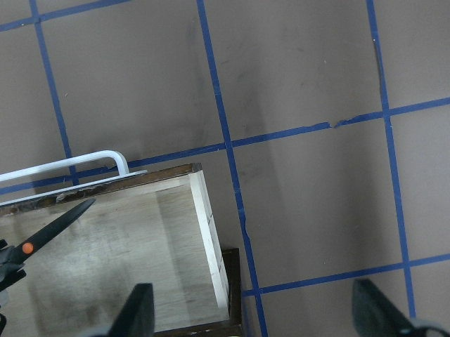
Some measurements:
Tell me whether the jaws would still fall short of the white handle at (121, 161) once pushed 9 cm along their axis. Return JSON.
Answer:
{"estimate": true}
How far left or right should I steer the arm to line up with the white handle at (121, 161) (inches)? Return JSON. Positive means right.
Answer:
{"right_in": -5.0}
